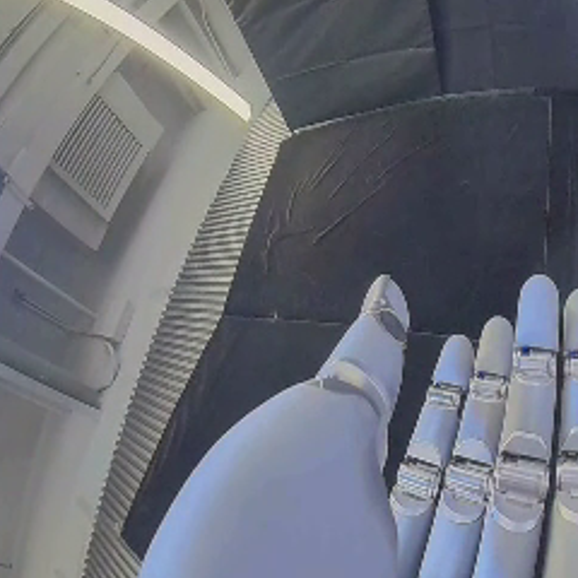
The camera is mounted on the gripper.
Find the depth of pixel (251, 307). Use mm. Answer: around 1165 mm
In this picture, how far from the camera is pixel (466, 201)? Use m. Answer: around 0.839 m
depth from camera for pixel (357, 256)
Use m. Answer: around 0.972 m
